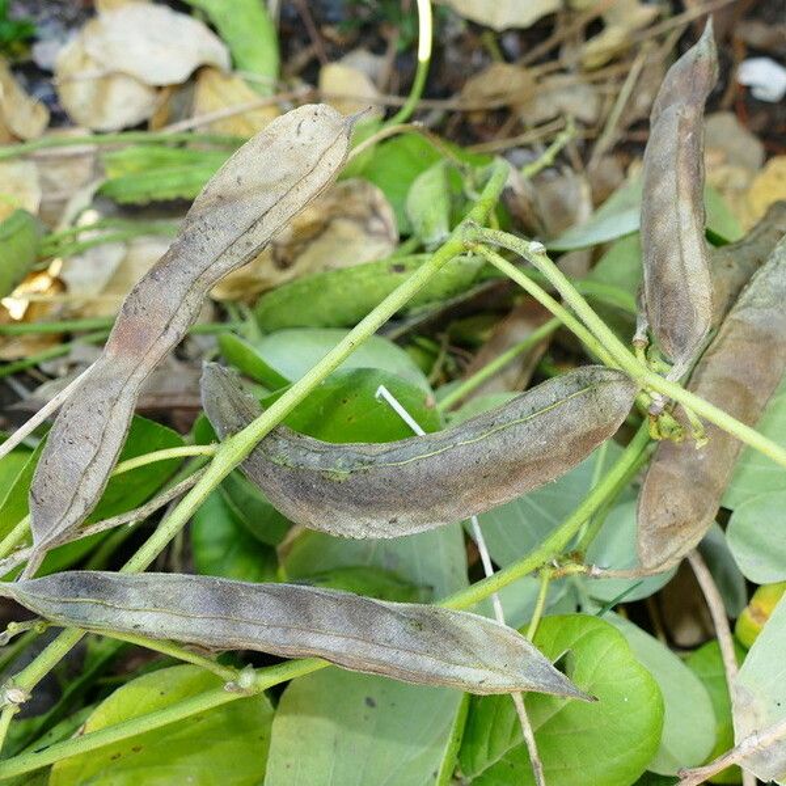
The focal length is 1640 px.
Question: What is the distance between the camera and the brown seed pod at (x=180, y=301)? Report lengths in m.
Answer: 0.284 meters

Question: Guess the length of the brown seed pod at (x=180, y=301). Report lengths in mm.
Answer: 94 millimeters

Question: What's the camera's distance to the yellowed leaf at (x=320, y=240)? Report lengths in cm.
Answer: 40.4 centimeters

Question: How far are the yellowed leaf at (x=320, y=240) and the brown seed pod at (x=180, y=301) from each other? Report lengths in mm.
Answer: 124 millimeters

